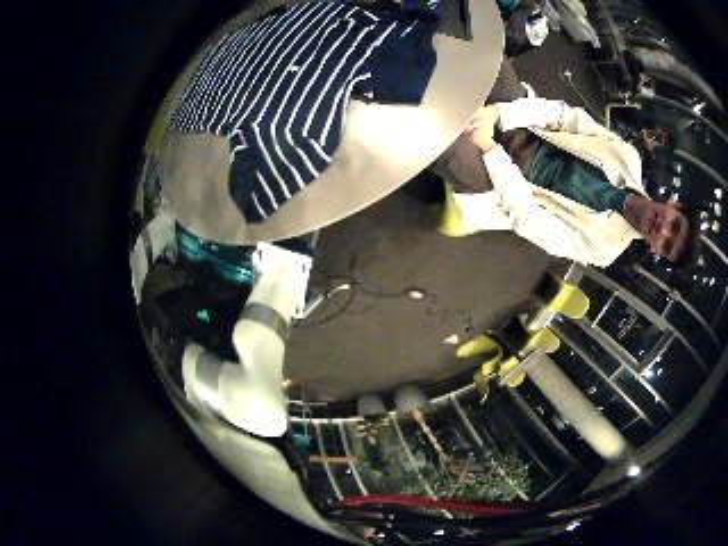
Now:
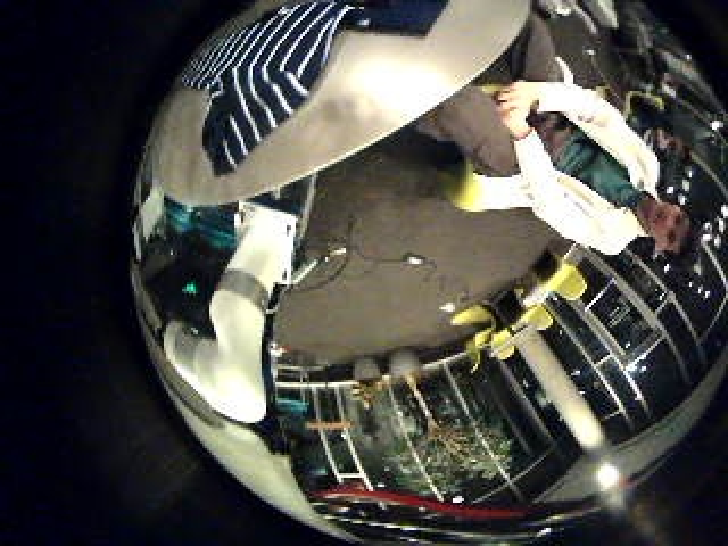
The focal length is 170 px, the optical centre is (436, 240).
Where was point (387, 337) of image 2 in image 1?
[392, 372]
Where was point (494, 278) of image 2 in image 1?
[497, 307]
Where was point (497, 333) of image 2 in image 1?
[504, 361]
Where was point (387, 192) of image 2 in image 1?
[387, 229]
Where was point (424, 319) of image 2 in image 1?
[428, 353]
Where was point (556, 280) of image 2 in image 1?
[559, 302]
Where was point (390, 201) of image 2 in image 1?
[387, 237]
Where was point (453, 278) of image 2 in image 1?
[456, 310]
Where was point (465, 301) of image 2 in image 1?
[469, 332]
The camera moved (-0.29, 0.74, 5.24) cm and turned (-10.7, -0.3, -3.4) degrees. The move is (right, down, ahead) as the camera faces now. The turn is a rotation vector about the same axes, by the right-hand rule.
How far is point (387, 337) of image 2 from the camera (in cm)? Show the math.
Match in image 1: (392, 372)
Lens distortion: too large to triangulate
Estimated depth ≈ 205.9 cm
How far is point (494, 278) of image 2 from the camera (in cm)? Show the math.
Match in image 1: (497, 307)
Lens distortion: small
Corrected for the turn = (497, 307) rotated by (10.7, 0.3, 3.4) degrees = (492, 276)
Disparity in x = 492 - 494 = -2 px, too small to triangulate
Estimated depth ≈ 214.6 cm
